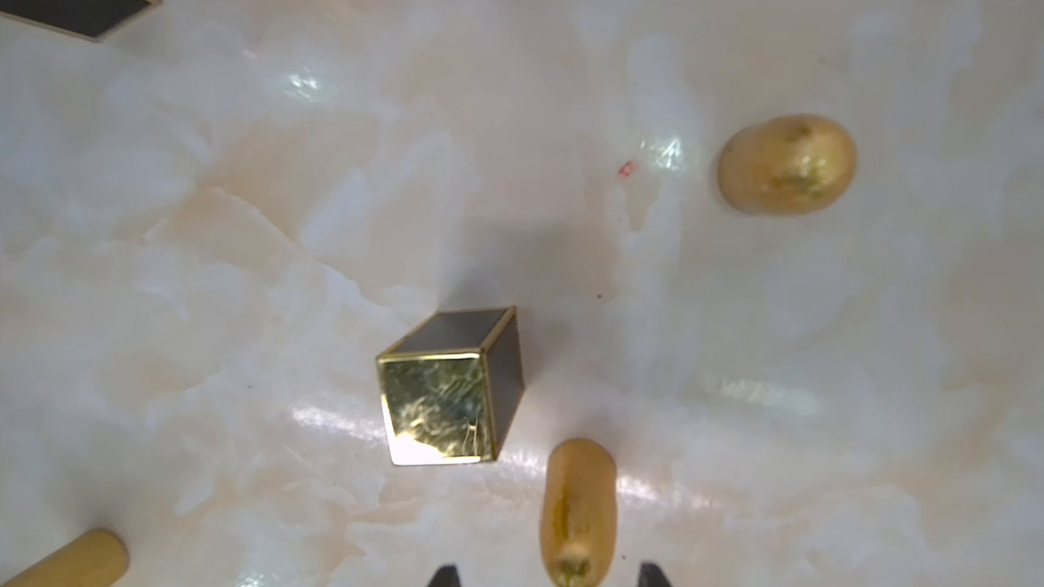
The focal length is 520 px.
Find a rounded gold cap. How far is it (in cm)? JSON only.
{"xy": [578, 516], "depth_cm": 11.4}
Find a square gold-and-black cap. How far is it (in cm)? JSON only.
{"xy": [450, 387], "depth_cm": 10.4}
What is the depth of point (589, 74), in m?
0.125
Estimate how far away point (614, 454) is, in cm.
14.2
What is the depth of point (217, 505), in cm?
16.0
